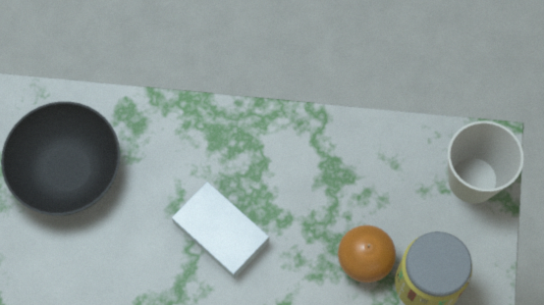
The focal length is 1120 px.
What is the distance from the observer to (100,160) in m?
1.47

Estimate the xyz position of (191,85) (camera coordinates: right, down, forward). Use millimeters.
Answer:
(-168, -140, 2341)

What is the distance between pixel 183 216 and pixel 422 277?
1.039ft

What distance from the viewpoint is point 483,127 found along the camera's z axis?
1393mm

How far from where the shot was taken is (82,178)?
1464mm

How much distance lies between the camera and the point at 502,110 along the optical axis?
2314mm

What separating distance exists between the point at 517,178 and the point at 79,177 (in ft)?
1.87

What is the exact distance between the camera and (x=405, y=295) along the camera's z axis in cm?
137.0

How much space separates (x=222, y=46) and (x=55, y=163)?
0.95m

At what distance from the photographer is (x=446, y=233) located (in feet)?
4.33

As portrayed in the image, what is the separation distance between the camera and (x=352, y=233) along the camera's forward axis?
1.38 meters

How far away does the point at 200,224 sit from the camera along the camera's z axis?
1.42 metres

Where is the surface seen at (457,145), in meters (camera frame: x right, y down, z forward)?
(0.230, -0.008, 1.408)

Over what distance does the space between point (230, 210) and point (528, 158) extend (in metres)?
1.03

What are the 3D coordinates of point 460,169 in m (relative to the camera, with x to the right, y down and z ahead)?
(0.242, 0.022, 1.462)

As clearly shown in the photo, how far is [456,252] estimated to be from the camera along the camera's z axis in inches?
51.67
